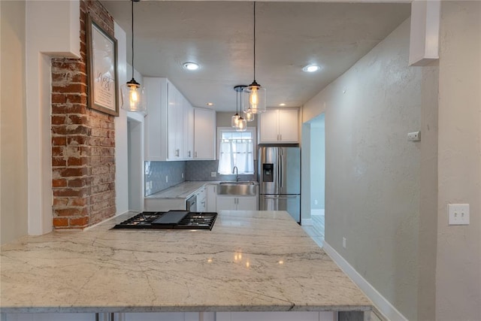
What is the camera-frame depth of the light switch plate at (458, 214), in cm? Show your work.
Opposite edges: (458, 203), (458, 225)
Physical size across the view ≈ 12.1 cm
Apparent size = 225 − 203 = 22 px
Focal length ≈ 240 px
Distance from the camera = focal length × physical size ÷ apparent size = 240 × 12.1 ÷ 22 = 132.0 cm
